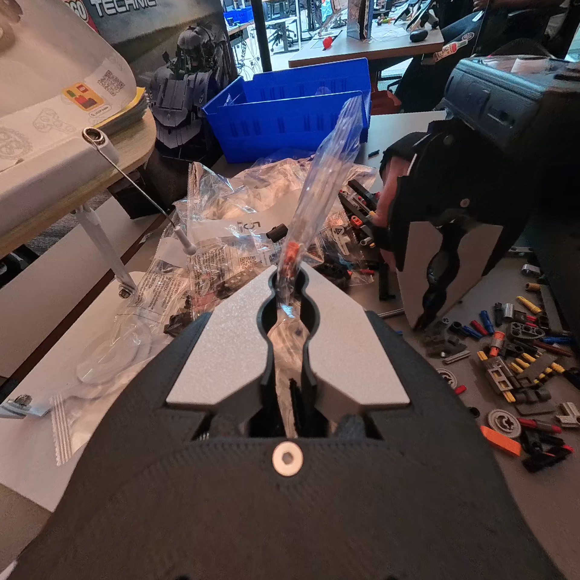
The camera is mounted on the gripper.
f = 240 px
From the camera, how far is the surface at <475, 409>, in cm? 17.8 cm
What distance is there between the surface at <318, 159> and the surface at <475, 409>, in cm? 20.3 cm
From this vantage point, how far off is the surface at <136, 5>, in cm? 32.6 cm
